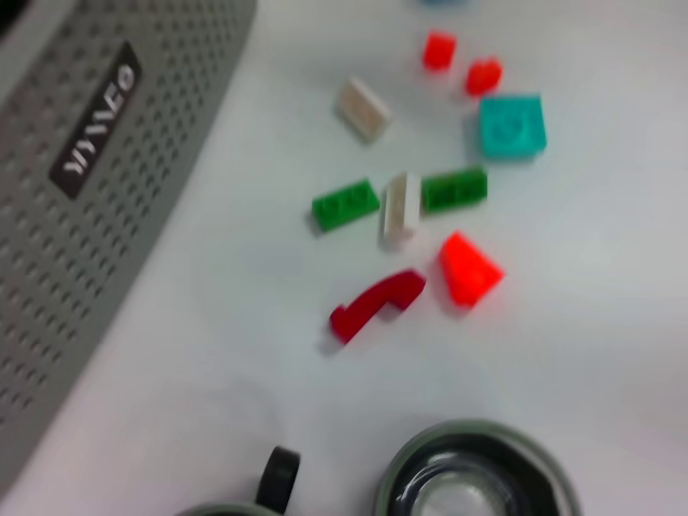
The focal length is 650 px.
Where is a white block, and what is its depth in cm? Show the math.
Position in the image: (359, 104)
Opposite edges: (349, 122), (376, 95)
Apparent size = sqrt((376 - 349)**2 + (122 - 95)**2) = 38 px
Real size ~ 2.0 cm
Distance from the camera = focal length * real size / apparent size = 650 * 2.0 / 38 = 34.2 cm
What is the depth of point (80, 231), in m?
0.25
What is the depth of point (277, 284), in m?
0.32
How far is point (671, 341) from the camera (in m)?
0.31
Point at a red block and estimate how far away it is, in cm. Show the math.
Position in the image: (471, 274)
Opposite edges: (441, 249), (485, 293)
Apparent size = sqrt((485 - 441)**2 + (293 - 249)**2) = 62 px
Real size ~ 3.0 cm
Distance from the camera = focal length * real size / apparent size = 650 * 3.0 / 62 = 31.5 cm
